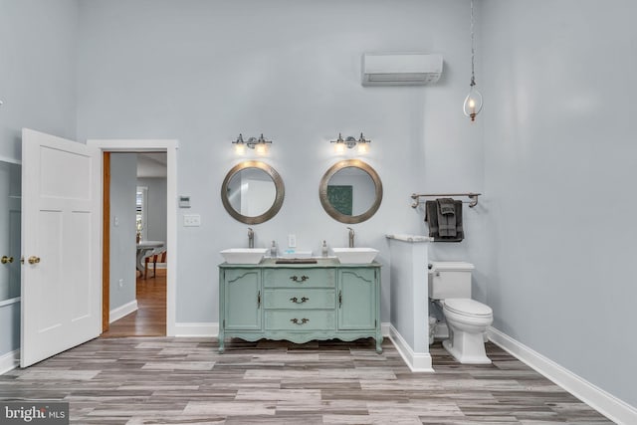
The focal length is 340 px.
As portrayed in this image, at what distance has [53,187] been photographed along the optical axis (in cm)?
287

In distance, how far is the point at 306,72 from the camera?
3.48 meters

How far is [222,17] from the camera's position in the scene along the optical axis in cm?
348

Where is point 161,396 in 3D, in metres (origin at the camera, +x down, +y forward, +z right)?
(1.22, 2.24, -1.04)

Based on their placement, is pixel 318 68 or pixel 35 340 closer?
pixel 35 340

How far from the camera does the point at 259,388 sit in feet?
7.69

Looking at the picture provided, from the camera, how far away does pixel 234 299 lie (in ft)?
9.80

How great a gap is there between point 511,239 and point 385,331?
1.47 meters

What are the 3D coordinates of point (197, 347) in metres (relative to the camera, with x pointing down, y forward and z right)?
(1.24, 3.09, -1.11)

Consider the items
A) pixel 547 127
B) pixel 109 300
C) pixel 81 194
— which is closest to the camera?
pixel 547 127

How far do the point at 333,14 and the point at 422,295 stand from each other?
2907mm

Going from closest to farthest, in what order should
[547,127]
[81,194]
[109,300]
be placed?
[547,127] → [81,194] → [109,300]

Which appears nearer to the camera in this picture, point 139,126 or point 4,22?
point 4,22

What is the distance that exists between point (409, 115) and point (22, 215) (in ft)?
11.5

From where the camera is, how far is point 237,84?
3473 millimetres

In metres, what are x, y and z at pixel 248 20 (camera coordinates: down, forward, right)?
(-1.99, 3.49, -0.73)

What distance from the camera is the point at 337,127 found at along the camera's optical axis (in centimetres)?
349

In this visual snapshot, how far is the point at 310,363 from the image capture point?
9.01ft

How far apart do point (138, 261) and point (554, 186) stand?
271 inches

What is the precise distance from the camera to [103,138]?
346 cm

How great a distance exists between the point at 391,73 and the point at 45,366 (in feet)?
12.9

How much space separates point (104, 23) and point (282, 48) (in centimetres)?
185
